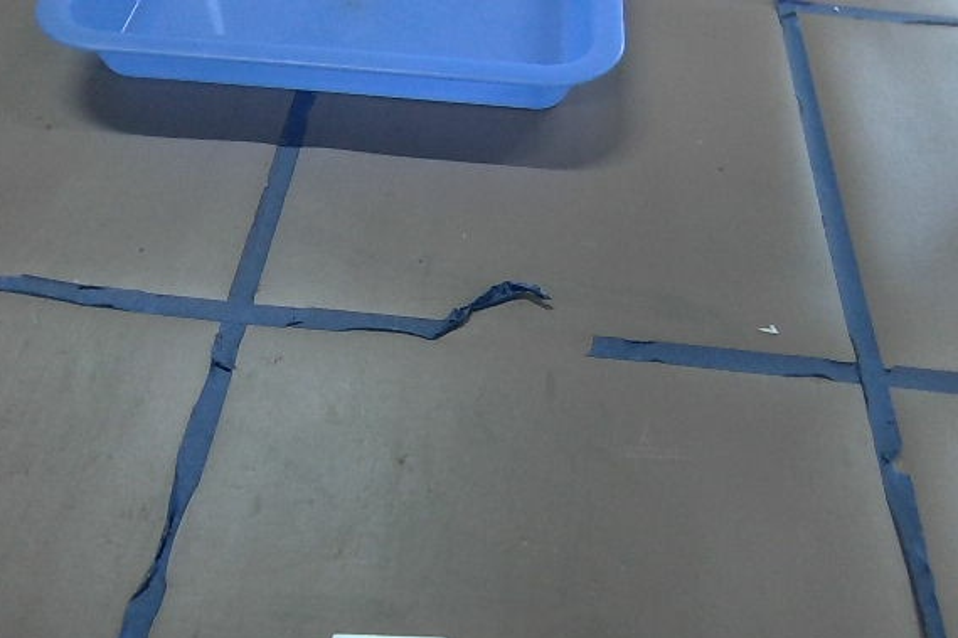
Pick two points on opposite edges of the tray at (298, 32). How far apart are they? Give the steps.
Physical size ≈ 22.3 cm
Edges: (100, 53), (620, 53)
Apparent size = 620 - 100 = 520 px
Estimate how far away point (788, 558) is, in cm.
25.1
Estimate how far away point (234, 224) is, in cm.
32.3
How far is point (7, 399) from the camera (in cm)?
27.6
